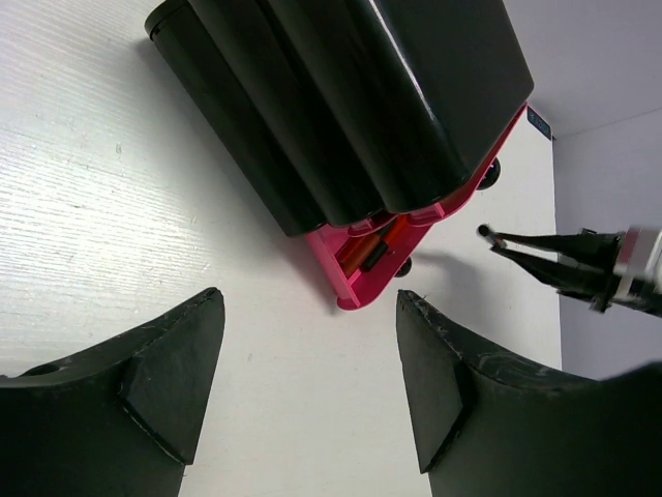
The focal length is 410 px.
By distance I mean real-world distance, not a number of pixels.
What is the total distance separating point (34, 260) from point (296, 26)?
21.2 centimetres

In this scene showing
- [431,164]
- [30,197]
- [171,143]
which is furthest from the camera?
[171,143]

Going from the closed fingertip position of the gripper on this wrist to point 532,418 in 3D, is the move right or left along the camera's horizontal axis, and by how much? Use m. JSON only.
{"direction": "right", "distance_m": 0.033}

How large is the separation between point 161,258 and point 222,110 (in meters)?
0.118

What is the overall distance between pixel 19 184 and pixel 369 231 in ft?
0.764

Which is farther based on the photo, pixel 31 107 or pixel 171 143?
pixel 171 143

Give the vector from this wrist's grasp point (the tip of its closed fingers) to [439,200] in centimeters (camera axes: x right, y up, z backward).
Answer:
(7.4, 4.8, -9.2)

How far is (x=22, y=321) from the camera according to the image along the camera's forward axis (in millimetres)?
245

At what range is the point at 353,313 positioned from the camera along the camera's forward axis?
0.422 meters

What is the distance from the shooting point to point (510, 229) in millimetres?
664

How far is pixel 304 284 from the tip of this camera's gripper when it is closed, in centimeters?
23.7

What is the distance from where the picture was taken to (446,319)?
0.109 metres

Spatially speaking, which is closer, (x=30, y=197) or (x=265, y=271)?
(x=30, y=197)

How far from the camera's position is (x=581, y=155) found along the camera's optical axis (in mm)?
836

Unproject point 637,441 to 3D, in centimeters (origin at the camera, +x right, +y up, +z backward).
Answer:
(3.0, -1.8, -3.9)

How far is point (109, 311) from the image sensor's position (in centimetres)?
27.6

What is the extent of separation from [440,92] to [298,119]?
0.089 meters

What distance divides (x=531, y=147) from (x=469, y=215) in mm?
285

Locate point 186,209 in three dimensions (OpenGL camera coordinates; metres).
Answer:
(-0.108, 0.034, -0.319)

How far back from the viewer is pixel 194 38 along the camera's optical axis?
0.888ft

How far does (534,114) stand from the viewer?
78.5 centimetres

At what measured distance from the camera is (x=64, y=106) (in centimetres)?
27.1

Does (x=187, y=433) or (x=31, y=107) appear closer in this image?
(x=187, y=433)

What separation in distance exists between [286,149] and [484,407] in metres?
0.243

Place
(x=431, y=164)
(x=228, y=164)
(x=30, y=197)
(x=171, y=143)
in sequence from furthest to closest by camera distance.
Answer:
1. (x=228, y=164)
2. (x=171, y=143)
3. (x=30, y=197)
4. (x=431, y=164)

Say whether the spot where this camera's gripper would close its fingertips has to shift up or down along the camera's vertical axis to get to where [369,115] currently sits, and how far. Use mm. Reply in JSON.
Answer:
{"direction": "up", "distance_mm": 92}

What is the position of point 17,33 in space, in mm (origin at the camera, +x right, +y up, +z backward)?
(-197, 140, -258)
